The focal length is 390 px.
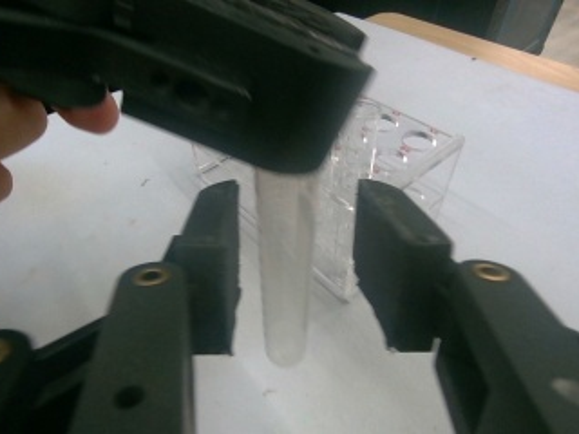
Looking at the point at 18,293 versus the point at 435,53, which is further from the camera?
the point at 435,53

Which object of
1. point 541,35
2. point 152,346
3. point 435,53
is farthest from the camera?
point 541,35

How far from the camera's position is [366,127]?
218 millimetres

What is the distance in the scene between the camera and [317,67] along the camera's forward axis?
0.206ft

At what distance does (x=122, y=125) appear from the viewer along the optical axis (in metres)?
0.349

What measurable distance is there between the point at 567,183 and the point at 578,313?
0.114m

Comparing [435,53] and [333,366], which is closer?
[333,366]

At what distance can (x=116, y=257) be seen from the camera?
244mm

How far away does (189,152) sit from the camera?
1.050 ft

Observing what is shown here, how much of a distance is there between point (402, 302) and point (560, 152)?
12.07 inches

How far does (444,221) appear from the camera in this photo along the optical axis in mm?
263

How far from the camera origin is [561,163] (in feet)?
0.996

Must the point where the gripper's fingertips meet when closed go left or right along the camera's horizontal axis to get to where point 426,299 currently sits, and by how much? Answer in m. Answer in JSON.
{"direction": "right", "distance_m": 0.024}

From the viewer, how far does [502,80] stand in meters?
0.395

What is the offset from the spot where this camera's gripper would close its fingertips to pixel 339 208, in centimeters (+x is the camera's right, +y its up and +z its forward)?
(2.0, 1.0, 7.5)

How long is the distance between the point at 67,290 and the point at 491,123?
1.138 feet

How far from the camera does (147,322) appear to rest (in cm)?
6.0

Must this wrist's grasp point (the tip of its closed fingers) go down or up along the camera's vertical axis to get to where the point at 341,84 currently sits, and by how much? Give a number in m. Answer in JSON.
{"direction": "up", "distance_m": 0.028}

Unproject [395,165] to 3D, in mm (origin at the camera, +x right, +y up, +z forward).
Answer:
(51, 25, 194)

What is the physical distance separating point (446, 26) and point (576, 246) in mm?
1301

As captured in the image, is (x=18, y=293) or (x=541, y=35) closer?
(x=18, y=293)

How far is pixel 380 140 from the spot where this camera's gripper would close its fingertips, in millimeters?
116

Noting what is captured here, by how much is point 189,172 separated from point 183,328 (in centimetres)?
25.5

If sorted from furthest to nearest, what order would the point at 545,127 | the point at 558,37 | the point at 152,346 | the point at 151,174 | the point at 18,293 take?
the point at 558,37, the point at 545,127, the point at 151,174, the point at 18,293, the point at 152,346

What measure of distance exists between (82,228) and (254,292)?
0.131 metres

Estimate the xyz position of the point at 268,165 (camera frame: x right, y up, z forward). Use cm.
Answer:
(-0.4, 0.9, 7.1)

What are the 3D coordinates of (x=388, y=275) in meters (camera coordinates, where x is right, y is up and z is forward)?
(0.020, -0.012, 0.083)
